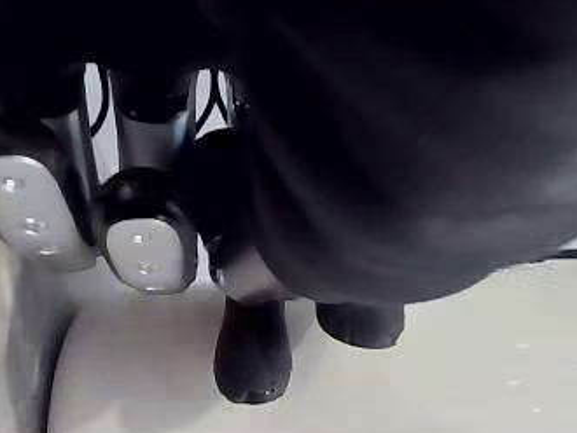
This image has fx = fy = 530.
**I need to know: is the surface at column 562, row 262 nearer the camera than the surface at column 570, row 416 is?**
no

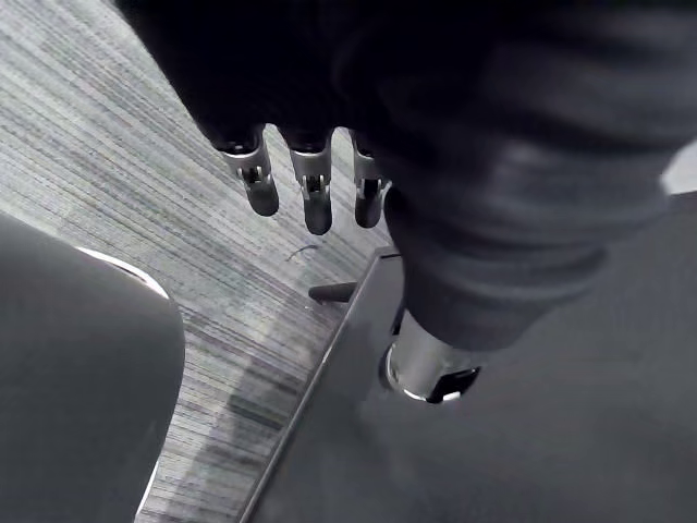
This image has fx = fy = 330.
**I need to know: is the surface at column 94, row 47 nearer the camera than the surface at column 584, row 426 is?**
no

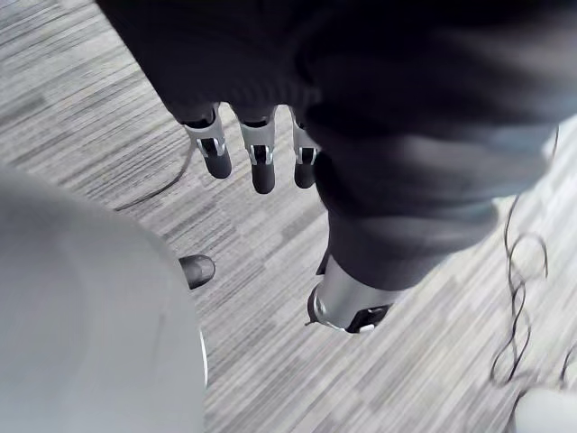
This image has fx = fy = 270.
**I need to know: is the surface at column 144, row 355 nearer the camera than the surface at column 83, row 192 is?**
yes

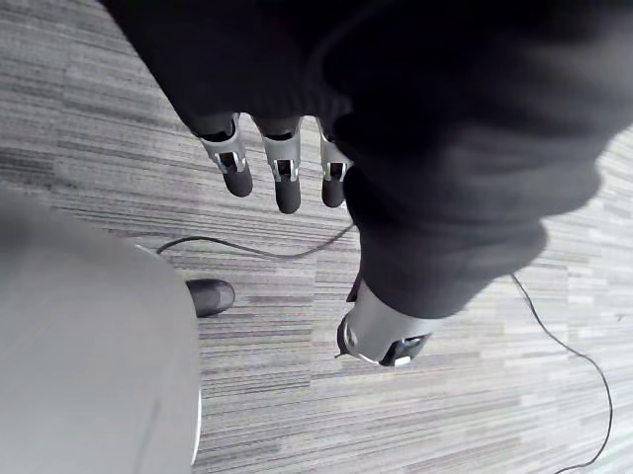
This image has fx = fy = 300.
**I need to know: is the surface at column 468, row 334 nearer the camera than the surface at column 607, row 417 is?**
yes

